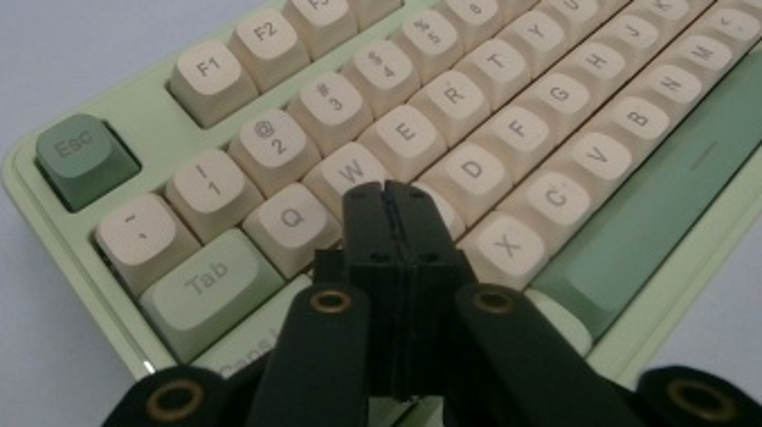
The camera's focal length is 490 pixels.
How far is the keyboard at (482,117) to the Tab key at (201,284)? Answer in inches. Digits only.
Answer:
3.2
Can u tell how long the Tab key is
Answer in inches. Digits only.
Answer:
1.0
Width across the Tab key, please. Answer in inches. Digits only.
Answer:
0.6
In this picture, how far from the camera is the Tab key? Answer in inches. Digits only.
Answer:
3.9
